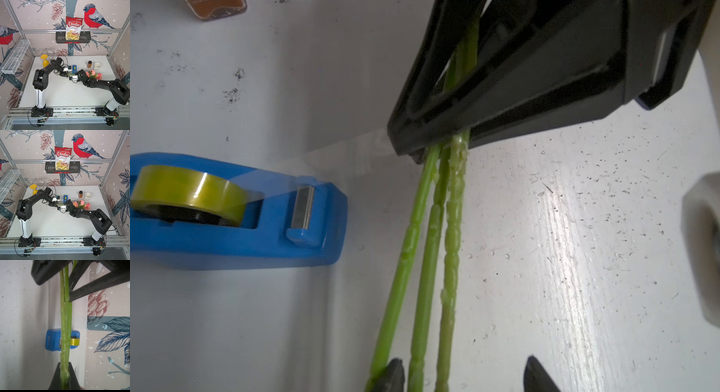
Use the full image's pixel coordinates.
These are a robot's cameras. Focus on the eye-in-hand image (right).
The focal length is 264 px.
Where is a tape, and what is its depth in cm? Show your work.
Pixel: (186, 192)
Endpoints: (183, 222), (194, 170)
Size in pixels = sqrt((194 - 183)^2 + (222 - 170)^2) = 53 px
Actual size: about 2.7 cm
Depth = focal length * actual size / size in pixels = 264 * 2.7 / 53 = 13.4 cm
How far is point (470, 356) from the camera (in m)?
0.182
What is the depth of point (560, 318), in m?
0.195
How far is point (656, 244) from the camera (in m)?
0.220
